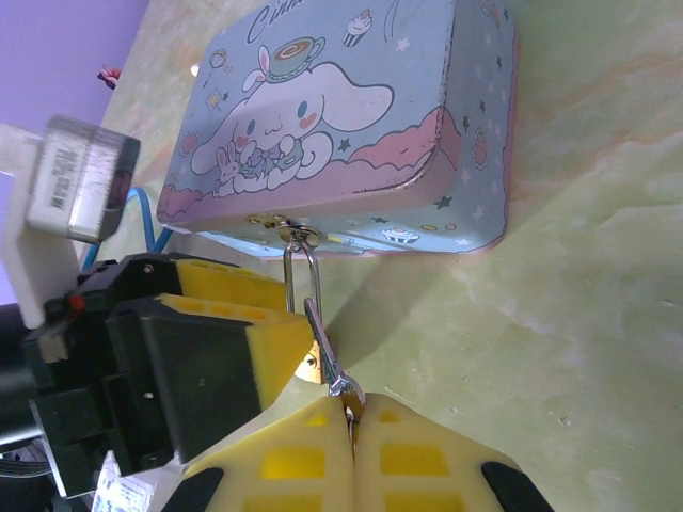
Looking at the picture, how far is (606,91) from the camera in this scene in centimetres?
17.5

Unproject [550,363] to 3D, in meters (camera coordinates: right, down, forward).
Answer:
(0.078, 0.041, 0.157)

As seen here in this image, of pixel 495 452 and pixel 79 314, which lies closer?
pixel 495 452

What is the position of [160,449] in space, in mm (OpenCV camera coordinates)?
(-68, 72, 153)

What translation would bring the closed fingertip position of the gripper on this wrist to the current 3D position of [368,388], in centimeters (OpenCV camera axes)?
(1.0, 2.8, 10.9)

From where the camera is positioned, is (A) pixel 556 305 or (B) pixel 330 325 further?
(B) pixel 330 325

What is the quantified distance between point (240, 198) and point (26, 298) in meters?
0.088

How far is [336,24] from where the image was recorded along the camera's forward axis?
0.594 ft

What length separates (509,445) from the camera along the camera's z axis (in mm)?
157

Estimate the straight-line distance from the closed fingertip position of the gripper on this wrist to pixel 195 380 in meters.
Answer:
0.075

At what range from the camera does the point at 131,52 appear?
63.5cm

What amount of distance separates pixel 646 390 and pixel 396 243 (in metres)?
0.108

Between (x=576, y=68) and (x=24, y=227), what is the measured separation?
0.234 m

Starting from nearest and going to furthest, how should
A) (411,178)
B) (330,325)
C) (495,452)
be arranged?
(495,452) → (411,178) → (330,325)

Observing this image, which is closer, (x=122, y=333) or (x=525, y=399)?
(x=122, y=333)

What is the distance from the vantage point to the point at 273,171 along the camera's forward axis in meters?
0.177

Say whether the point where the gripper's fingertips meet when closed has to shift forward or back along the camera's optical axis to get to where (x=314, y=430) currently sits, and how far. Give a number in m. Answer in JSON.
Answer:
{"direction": "back", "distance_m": 0.017}

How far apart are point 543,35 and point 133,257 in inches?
9.05

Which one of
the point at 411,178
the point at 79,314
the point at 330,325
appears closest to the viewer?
the point at 411,178

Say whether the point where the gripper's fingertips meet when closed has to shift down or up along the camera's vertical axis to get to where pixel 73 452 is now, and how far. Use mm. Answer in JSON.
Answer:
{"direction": "down", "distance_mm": 29}

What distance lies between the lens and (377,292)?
0.217 metres

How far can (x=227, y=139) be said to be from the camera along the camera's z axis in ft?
0.689

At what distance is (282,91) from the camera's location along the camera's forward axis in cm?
19.2

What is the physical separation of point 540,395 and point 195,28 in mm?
537

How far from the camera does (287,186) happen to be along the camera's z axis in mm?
168

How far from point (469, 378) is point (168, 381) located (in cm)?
11.8

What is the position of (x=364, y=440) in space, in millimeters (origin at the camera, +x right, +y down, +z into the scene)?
(3, 32, 72)
